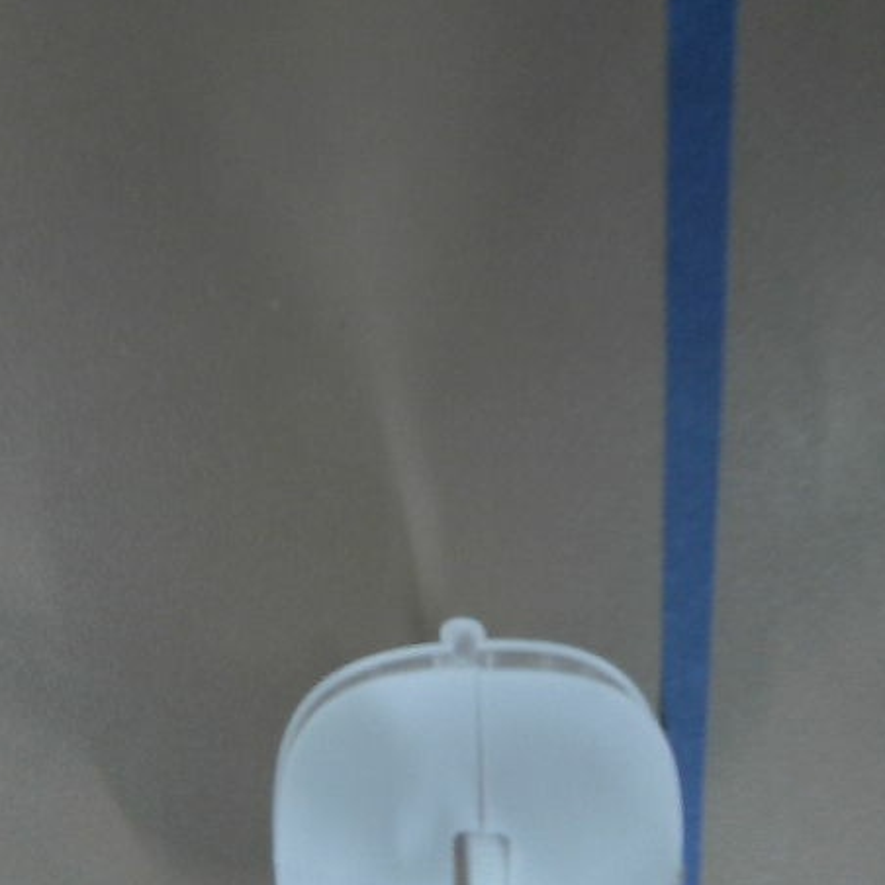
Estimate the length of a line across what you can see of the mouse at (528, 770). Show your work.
Real size ~ 5.6 cm
Endpoints: (277, 770), (676, 770)
Size in pixels = 676 - 277 = 399 px
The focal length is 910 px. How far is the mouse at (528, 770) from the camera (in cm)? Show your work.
Distance from the camera = focal length * real size / size in pixels = 910 * 5.6 / 399 = 12.8 cm
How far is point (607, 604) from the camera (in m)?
0.172
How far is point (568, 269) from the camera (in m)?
0.143
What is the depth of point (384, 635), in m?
0.170
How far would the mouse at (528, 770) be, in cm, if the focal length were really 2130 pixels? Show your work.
Distance from the camera = focal length * real size / size in pixels = 2130 * 5.6 / 399 = 29.9 cm
